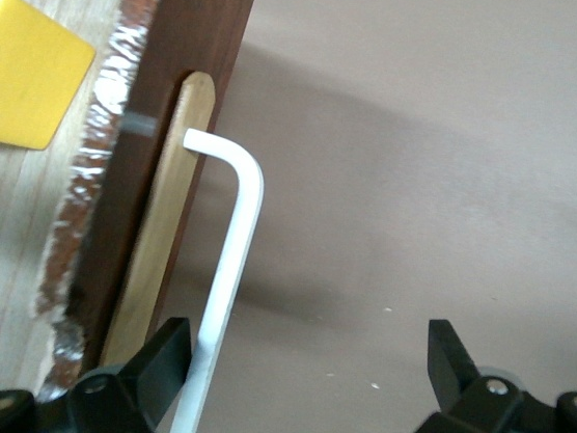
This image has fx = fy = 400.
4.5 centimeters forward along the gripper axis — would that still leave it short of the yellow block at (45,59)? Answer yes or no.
No.
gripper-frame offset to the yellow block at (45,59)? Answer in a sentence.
Move the gripper 4.7 inches to the left, 4.7 inches up and 1.0 inches forward.
